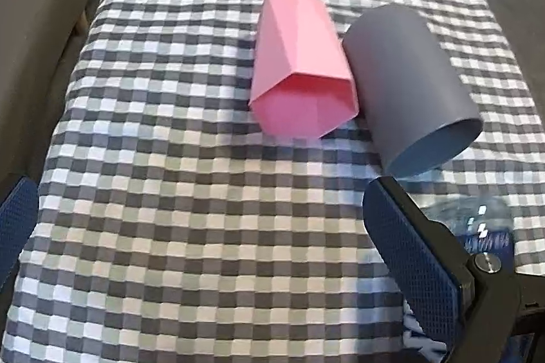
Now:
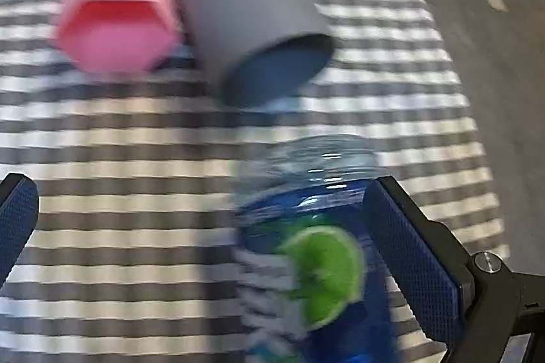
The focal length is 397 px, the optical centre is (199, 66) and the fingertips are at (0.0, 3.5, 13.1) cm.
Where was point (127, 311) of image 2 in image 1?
[292, 348]
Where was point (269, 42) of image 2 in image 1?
[445, 124]
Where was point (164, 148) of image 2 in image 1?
[334, 207]
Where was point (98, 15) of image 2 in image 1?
[293, 85]
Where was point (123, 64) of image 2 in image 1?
[303, 131]
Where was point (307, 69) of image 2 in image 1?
[457, 147]
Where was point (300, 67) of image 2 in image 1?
[453, 146]
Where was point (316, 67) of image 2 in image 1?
[464, 146]
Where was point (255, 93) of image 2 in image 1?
[413, 165]
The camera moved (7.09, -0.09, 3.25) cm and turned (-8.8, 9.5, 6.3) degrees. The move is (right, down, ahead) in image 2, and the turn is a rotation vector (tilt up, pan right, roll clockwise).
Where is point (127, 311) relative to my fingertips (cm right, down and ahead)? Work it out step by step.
Same point in image 1: (292, 348)
Lens distortion: too large to triangulate
Depth: about 16.5 cm
Right of the camera: about -3.5 cm
Down from the camera: about 12.0 cm
From the fingertips = (right, down, depth) - fingertips = (-3.5, 12.0, 16.5) - (0.0, 3.5, 13.1) = (-3.5, 8.5, 3.4) cm
Is that point where the fingertips would close? no
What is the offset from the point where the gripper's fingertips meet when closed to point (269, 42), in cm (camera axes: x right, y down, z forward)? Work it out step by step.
Same point in image 1: (445, 124)
Lens distortion: too large to triangulate
Depth: about 17.1 cm
Right of the camera = (x - centre x) * depth / focal length = (269 - 199) * 17.1 / 397 = 3.0 cm
Down from the camera = (y - centre y) * depth / focal length = (42 - 66) * 17.1 / 397 = -1.0 cm
From the fingertips = (right, down, depth) - fingertips = (3.0, -1.0, 17.1) - (0.0, 3.5, 13.1) = (3.0, -4.5, 4.0) cm
Is that point where the fingertips would close? no
